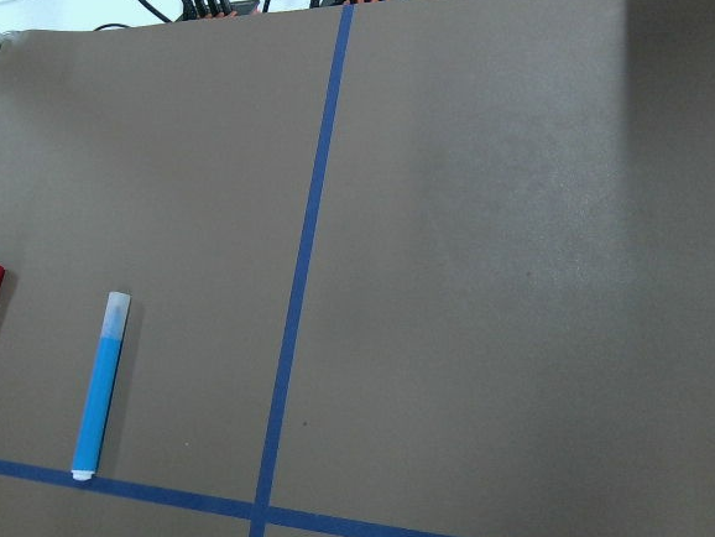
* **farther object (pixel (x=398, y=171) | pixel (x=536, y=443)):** Pixel (x=398, y=171)
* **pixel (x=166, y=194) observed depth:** 47 centimeters
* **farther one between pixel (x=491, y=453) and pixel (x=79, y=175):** Pixel (x=79, y=175)
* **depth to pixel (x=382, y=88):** 45 centimeters
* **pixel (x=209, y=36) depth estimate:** 51 centimeters
